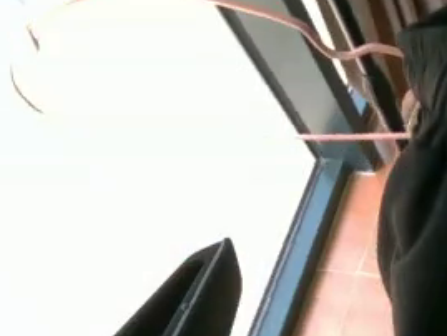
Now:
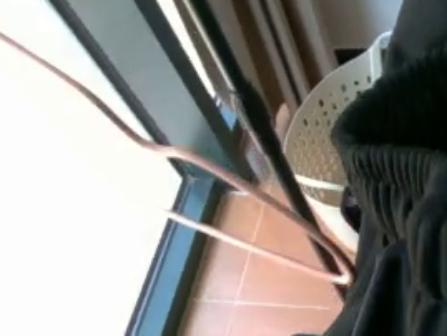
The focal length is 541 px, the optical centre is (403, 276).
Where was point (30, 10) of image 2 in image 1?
[200, 13]
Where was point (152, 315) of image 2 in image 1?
[285, 281]
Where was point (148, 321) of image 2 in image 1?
[282, 286]
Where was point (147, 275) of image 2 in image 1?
[282, 245]
